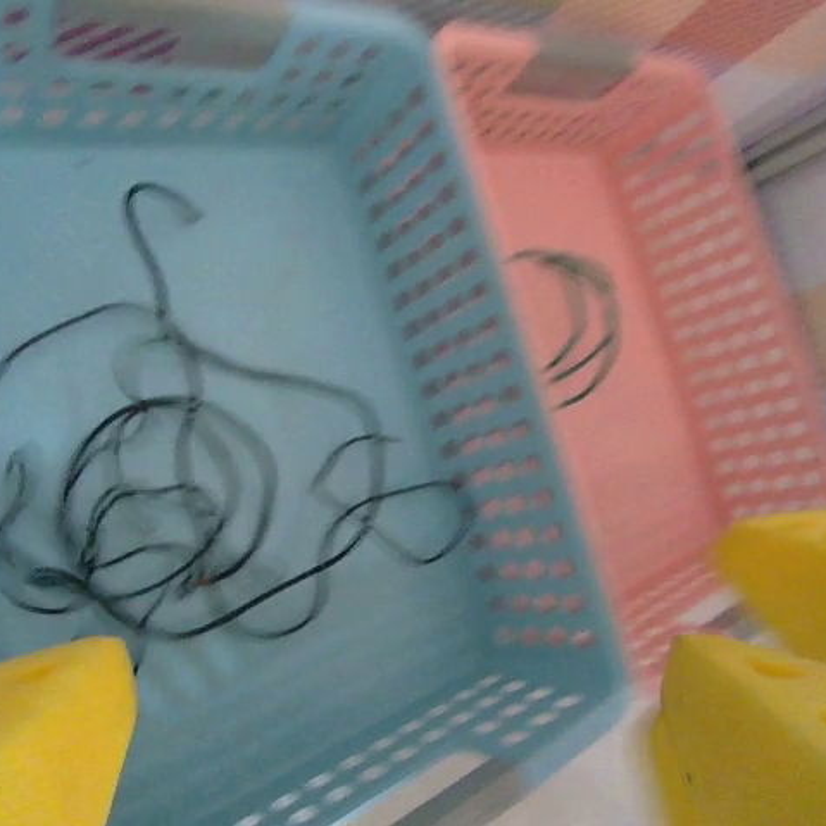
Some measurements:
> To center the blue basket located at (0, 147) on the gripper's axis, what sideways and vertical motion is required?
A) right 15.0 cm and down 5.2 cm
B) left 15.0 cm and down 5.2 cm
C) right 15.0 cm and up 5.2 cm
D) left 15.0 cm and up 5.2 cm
D) left 15.0 cm and up 5.2 cm
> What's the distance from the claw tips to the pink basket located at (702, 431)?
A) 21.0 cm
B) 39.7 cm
B) 39.7 cm
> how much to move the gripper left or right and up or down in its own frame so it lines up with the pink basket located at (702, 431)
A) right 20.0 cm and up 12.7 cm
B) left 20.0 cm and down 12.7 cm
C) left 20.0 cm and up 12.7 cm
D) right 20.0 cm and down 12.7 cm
D) right 20.0 cm and down 12.7 cm
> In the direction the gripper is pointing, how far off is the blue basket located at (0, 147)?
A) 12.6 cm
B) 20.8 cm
B) 20.8 cm
